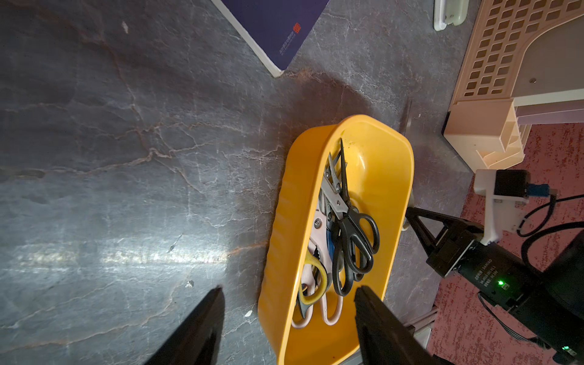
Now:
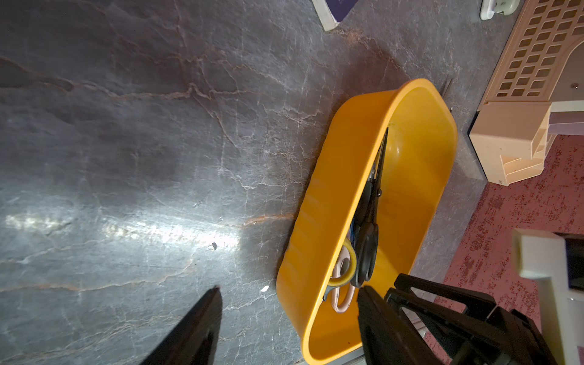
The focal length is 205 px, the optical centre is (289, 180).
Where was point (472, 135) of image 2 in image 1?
[446, 135]
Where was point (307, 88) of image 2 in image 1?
[264, 129]
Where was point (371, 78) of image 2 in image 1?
[328, 106]
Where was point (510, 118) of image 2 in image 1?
[478, 116]
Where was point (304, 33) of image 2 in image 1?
[254, 83]
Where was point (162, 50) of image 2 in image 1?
[121, 127]
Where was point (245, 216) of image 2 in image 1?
[218, 252]
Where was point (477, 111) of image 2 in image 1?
[448, 112]
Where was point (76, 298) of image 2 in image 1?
[65, 350]
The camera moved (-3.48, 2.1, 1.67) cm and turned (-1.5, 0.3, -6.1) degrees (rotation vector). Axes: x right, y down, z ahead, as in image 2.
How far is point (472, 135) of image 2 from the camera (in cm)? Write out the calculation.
In image 1: (446, 135)
Lens distortion: small
Without the rotation = (446, 135) rotated by (1.5, -0.3, 6.1) degrees = (449, 146)
Shift in x = 449 - 472 = -23 px
Pixels from centre = 449 - 289 = 160 px
Depth = (focal length * move right - pixels from centre * move ahead) / shift = (205 * (-3.48) - 160 * 1.67) / (-23) = (-713.4 - 267.2) / (-23) = -980.6 / (-23) = 42.6 cm
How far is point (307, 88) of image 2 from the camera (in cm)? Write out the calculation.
In image 1: (264, 129)
Lens distortion: small, but non-square pixels can throw off triangulation
Depth ~ 17.5 cm
